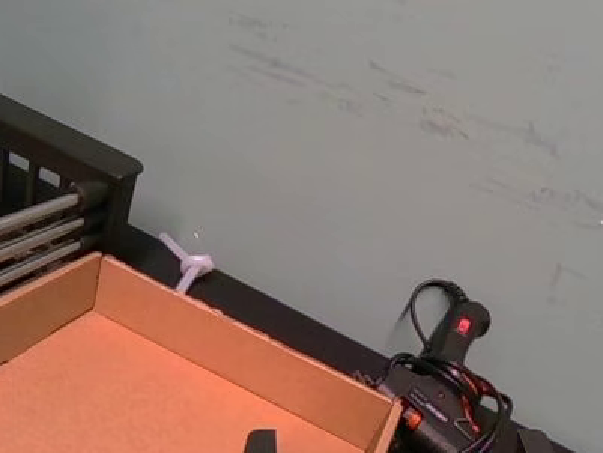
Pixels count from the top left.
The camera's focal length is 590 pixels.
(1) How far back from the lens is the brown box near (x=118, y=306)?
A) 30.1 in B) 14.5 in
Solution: B
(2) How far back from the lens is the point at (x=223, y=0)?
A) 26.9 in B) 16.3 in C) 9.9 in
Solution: B
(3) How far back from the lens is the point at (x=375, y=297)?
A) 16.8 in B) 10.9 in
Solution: A
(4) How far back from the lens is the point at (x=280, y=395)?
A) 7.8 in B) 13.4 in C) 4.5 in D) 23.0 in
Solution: B
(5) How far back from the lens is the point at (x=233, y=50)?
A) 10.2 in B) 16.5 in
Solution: B
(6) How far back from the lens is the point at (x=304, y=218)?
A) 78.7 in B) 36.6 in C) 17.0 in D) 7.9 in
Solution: C
